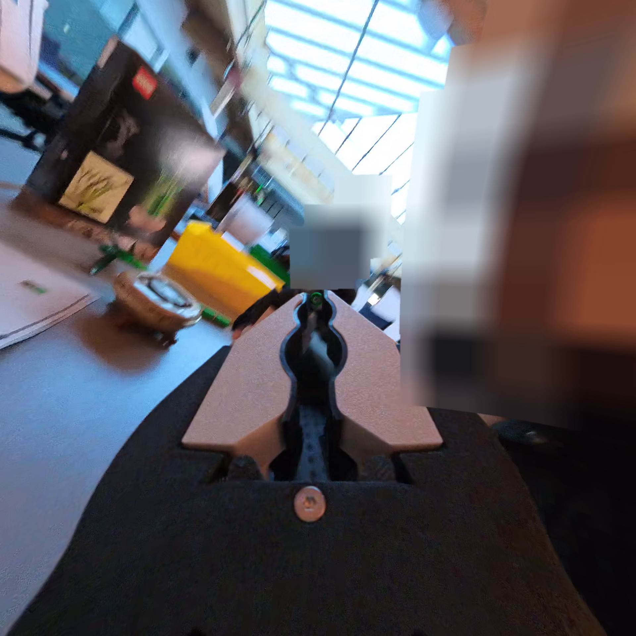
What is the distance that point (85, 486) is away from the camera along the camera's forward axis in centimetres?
16.6

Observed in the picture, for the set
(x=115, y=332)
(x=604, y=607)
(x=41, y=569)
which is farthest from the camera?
(x=115, y=332)

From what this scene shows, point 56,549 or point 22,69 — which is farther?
point 22,69

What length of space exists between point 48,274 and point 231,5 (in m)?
5.769

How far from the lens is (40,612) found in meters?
0.041

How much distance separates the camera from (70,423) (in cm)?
18.9

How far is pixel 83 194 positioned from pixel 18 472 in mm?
404

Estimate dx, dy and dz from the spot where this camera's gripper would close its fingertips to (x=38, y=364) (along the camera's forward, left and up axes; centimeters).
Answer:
(5.5, 21.7, -5.1)

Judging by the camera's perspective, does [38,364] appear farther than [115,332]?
No

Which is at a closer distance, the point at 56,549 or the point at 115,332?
the point at 56,549

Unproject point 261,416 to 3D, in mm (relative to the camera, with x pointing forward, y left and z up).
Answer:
(70, 15, -26)

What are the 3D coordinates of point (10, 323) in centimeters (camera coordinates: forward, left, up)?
(20.9, 24.1, -0.5)

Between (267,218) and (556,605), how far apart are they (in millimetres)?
1829

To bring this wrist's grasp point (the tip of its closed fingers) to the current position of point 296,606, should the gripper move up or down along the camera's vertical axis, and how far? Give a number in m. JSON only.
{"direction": "down", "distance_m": 0.057}

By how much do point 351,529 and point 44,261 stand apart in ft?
1.420

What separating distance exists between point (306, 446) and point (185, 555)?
0.320 metres

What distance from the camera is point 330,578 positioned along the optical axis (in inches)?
1.64

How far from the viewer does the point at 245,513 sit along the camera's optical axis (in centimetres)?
4.9

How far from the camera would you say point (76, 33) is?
369.1 cm

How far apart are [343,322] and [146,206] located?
0.521 metres

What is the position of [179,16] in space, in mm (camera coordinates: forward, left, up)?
(4558, 2368, 5146)

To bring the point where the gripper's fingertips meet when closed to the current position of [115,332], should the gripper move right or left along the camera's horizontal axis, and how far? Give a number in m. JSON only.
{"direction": "left", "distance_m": 0.226}

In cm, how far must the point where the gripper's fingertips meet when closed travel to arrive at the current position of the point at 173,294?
27.0

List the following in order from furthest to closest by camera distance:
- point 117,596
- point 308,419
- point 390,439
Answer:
point 308,419
point 390,439
point 117,596

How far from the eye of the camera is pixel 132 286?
0.972 feet

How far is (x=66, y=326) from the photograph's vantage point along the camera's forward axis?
257 mm

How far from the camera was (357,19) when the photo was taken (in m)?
3.872
